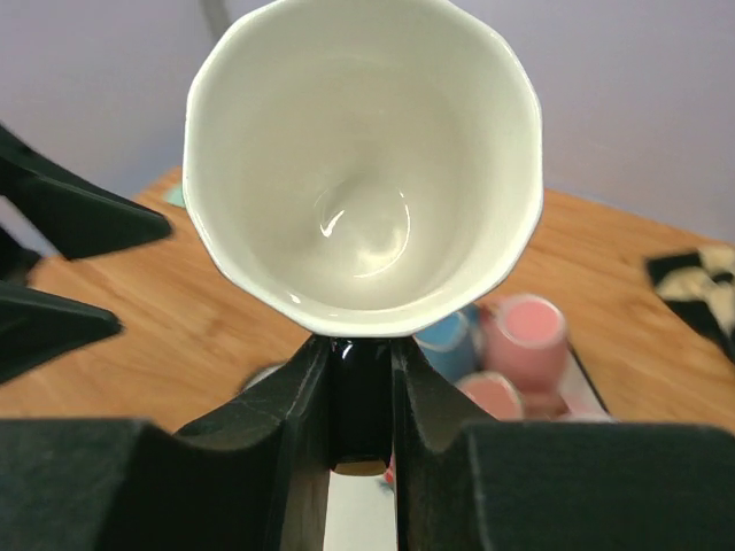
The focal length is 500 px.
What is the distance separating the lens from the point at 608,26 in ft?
1.70

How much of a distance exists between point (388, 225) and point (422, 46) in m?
0.05

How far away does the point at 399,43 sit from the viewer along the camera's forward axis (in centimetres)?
11.9

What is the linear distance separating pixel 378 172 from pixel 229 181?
0.154ft

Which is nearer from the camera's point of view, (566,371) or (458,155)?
(458,155)

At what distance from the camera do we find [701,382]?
0.48 meters

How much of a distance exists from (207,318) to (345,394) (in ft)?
1.74

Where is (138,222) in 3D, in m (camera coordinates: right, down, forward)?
(-0.125, -0.029, 0.273)

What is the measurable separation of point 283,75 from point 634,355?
1.661 feet

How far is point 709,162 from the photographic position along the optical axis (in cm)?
54.5

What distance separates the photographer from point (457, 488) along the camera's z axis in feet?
0.11

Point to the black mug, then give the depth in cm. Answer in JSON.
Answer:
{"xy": [361, 396], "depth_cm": 12.1}

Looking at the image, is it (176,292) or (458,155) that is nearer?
(458,155)

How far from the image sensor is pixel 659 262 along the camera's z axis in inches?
22.10

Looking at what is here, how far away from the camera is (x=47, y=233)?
0.28 metres

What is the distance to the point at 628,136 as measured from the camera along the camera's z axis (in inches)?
22.89

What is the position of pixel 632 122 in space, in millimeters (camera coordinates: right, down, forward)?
(313, -181, 568)
